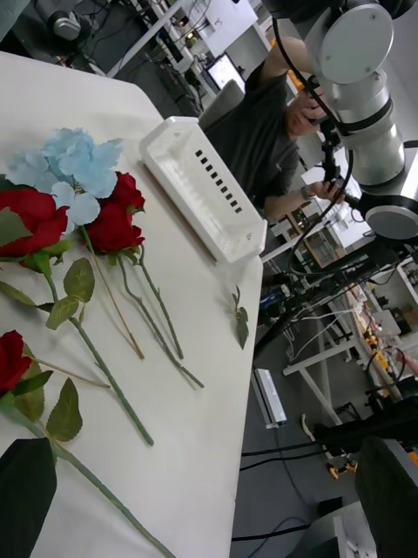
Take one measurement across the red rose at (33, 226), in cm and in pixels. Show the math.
Real size: about 6.1 cm
Opposite edges: (33, 189), (33, 251)
Size in pixels = 251 - 189 = 62 px
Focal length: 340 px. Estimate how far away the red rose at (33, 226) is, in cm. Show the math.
Depth = focal length * real size / size in pixels = 340 * 6.1 / 62 = 33.5 cm
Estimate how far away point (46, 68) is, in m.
0.636
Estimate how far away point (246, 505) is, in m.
1.761
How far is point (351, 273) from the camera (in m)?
1.009
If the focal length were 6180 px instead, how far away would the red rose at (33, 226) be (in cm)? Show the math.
Depth = focal length * real size / size in pixels = 6180 * 6.1 / 62 = 608.0 cm
